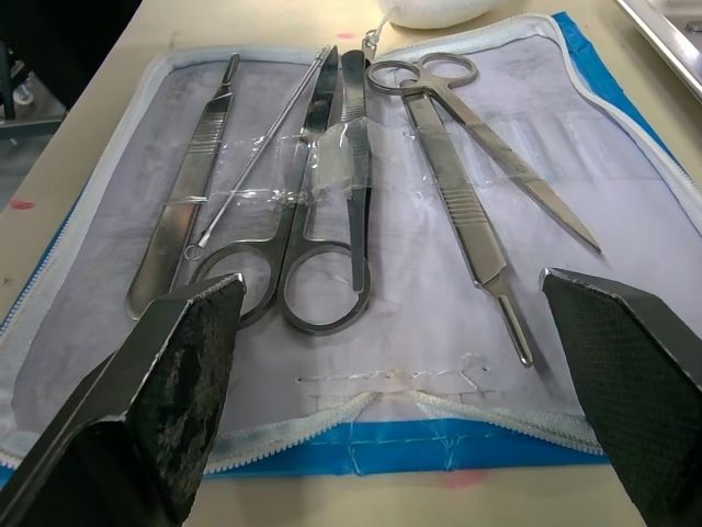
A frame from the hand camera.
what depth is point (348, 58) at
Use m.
Roughly 0.170 m
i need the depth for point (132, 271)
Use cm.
Roughly 11.0 cm
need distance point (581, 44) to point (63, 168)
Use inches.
Roughly 8.0 in
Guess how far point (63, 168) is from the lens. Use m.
Roughly 0.144 m
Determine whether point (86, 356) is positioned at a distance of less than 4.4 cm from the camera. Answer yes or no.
No
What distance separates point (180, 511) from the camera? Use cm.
Roughly 6.4 cm
